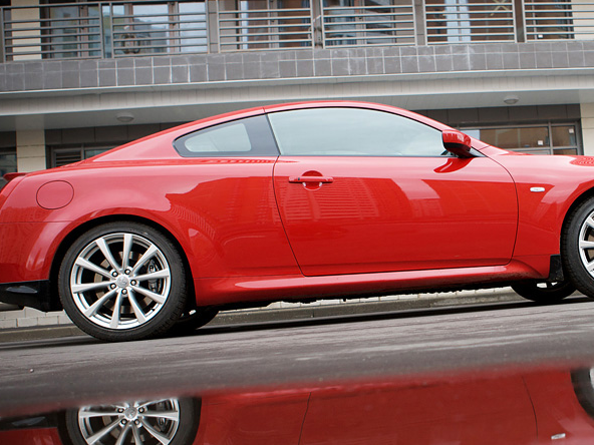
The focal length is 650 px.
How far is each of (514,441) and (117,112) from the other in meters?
14.0

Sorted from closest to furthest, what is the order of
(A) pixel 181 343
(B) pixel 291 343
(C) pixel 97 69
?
(B) pixel 291 343 → (A) pixel 181 343 → (C) pixel 97 69

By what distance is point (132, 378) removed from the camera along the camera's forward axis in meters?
1.64

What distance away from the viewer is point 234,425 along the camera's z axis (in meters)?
0.94

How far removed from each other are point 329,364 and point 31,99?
1371 centimetres

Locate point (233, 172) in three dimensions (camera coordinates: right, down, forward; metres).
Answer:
(-0.33, -0.26, 3.41)

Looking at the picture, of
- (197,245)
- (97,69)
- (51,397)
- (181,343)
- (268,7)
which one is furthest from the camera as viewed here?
(268,7)

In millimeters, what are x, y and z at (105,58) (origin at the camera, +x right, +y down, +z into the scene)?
(-3870, -3331, 13505)

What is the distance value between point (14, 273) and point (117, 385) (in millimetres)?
2103

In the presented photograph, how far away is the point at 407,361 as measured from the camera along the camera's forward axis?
1518 mm

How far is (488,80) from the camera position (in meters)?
13.4

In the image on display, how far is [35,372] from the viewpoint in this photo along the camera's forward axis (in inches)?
77.3

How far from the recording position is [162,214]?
3317 millimetres

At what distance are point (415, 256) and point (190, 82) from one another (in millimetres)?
10458

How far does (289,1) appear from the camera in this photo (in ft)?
53.1

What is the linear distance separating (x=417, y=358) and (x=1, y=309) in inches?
104

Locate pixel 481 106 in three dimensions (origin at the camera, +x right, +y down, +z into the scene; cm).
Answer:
(426, -268, 1480)

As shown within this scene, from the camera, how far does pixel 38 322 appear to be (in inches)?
361

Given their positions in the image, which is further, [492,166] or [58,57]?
[58,57]

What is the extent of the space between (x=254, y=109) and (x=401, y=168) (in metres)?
0.90

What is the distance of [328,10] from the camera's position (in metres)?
14.5

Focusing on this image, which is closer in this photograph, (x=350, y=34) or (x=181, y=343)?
(x=181, y=343)

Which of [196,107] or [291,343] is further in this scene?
[196,107]
